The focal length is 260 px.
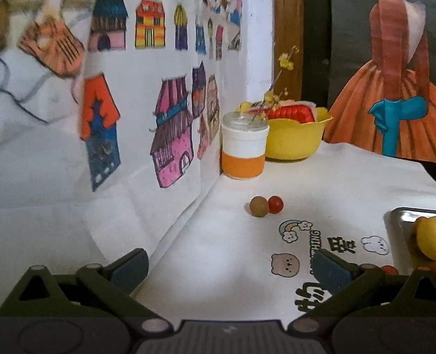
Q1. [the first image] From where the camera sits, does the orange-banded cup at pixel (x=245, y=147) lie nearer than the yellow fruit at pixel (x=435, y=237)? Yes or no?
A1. No

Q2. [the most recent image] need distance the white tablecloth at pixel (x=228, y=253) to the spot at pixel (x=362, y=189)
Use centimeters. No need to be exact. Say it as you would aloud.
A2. Thirty centimetres

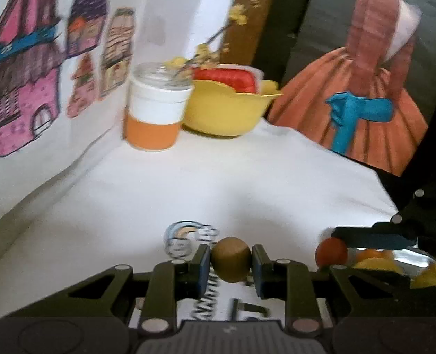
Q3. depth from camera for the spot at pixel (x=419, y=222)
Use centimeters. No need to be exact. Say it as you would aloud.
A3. Twelve centimetres

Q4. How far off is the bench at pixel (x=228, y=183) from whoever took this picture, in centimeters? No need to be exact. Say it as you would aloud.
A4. Thirty-three centimetres

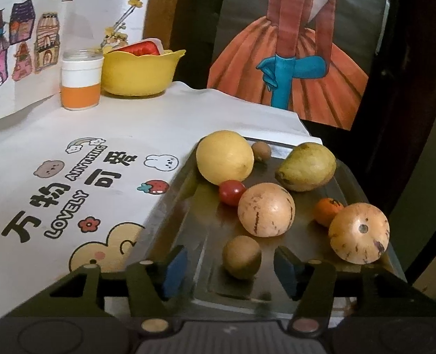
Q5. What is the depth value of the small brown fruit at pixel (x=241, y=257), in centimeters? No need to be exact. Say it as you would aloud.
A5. Sixteen centimetres

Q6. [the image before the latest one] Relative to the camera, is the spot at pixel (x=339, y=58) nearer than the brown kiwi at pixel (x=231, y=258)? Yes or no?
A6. No

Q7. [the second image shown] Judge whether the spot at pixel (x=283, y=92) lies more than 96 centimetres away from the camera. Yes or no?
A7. No

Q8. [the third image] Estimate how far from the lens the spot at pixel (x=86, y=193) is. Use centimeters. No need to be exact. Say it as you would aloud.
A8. Twenty-two centimetres

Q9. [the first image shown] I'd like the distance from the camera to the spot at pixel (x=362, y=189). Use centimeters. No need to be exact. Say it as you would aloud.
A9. Forty-two centimetres

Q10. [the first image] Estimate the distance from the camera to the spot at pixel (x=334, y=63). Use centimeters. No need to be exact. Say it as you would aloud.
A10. Seventy-five centimetres

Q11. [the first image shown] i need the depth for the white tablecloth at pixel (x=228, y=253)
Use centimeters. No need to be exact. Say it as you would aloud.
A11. Twenty-eight centimetres

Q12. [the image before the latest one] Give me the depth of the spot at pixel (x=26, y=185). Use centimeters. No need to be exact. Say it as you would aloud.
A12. Sixteen centimetres

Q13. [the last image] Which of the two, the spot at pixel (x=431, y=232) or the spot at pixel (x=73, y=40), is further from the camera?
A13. The spot at pixel (x=431, y=232)

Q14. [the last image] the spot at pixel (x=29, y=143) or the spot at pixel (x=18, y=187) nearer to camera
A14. The spot at pixel (x=18, y=187)

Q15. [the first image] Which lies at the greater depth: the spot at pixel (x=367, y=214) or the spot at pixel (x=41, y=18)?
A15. The spot at pixel (x=367, y=214)

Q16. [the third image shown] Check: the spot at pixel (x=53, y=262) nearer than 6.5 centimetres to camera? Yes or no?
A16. No

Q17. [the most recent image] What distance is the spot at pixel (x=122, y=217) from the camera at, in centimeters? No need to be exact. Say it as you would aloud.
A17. Twenty centimetres

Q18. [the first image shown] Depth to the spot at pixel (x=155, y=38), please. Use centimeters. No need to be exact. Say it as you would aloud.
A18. Twenty centimetres

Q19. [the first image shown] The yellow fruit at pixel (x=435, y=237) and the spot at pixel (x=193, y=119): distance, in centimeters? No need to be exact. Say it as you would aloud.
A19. Thirty-three centimetres

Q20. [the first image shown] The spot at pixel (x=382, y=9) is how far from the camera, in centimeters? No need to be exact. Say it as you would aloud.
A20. Sixty-one centimetres

